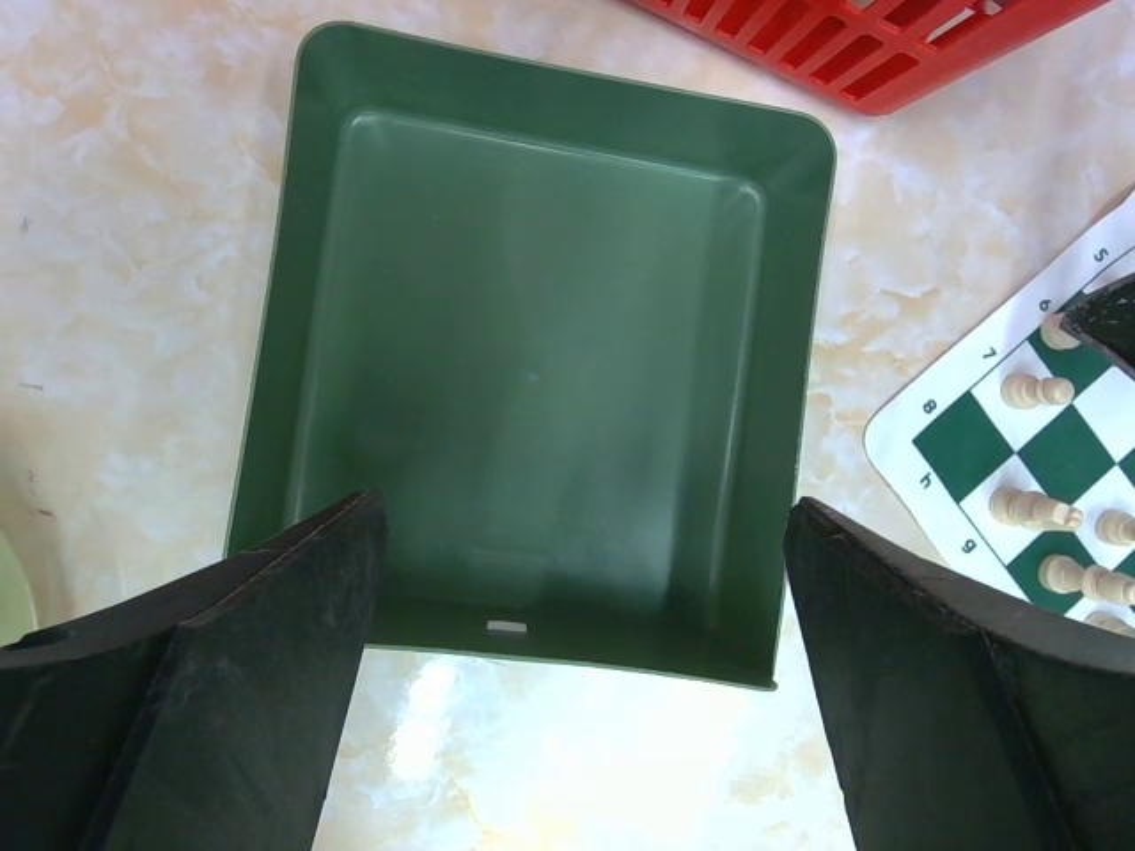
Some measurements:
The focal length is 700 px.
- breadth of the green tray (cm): 18.3
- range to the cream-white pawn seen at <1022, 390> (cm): 30.3
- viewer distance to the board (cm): 30.8
